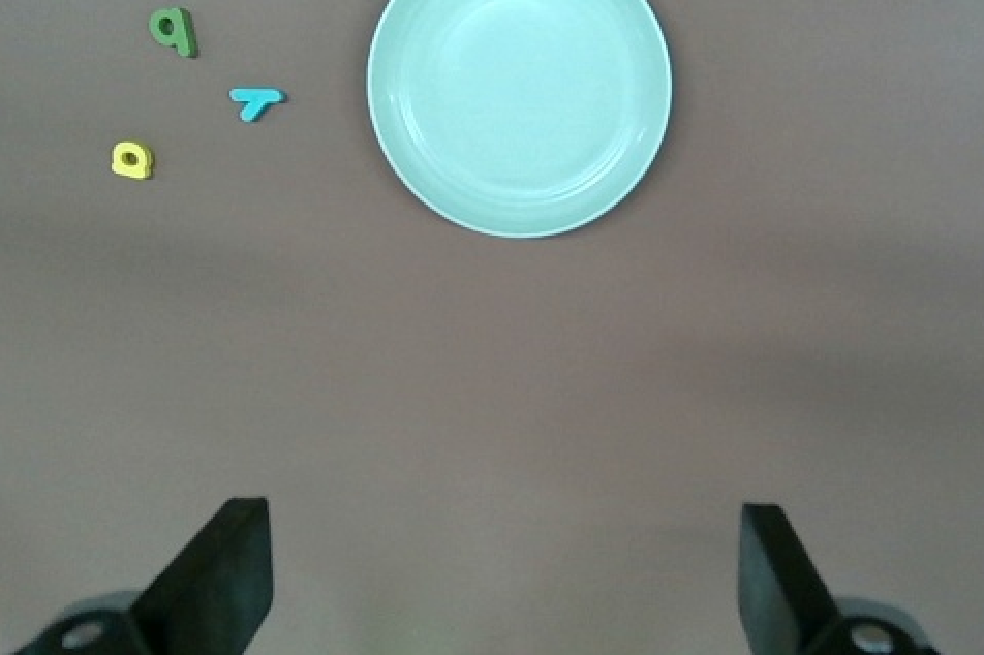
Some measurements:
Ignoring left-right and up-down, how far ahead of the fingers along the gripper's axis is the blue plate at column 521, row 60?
39.1 cm

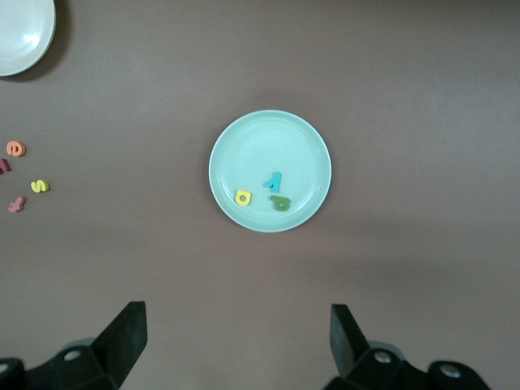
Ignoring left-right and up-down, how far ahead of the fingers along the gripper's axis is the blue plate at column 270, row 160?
37.5 cm

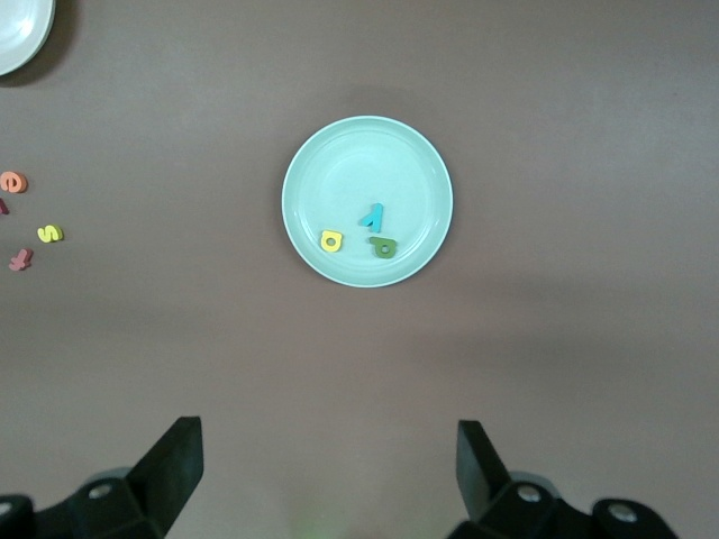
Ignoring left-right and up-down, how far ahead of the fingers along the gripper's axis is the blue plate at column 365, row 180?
37.3 cm

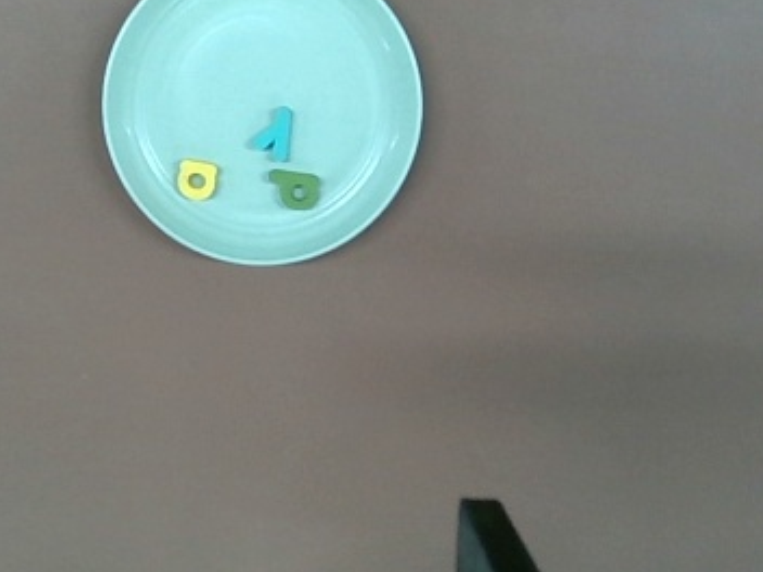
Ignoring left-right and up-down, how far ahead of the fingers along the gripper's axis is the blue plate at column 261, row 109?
39.0 cm

